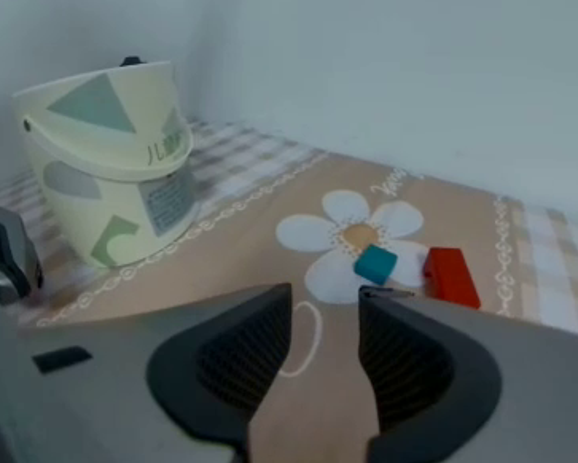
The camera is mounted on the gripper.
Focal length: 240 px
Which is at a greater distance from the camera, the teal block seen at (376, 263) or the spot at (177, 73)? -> The spot at (177, 73).
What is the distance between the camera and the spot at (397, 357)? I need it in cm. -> 8.5 cm.
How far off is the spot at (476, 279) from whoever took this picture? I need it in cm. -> 20.2 cm.
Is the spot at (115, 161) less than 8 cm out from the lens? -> Nope.
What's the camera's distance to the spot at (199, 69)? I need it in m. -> 0.616 m.
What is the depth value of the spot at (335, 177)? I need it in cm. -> 37.6 cm.
